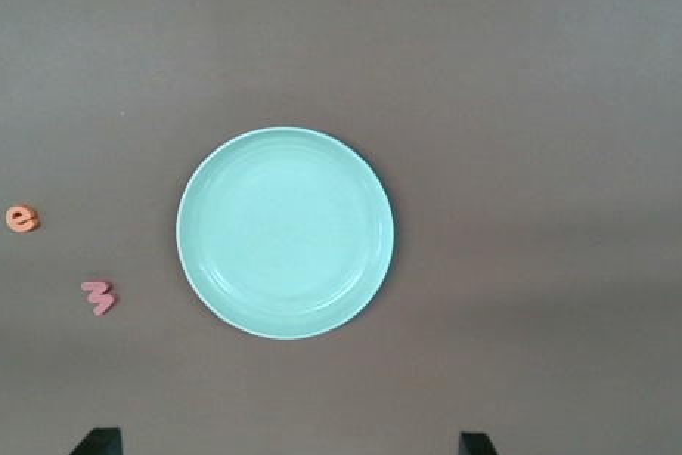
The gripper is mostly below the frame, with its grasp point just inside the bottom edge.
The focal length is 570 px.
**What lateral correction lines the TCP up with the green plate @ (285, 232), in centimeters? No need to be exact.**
3 left

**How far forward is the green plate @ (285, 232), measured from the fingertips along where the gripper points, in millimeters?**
385

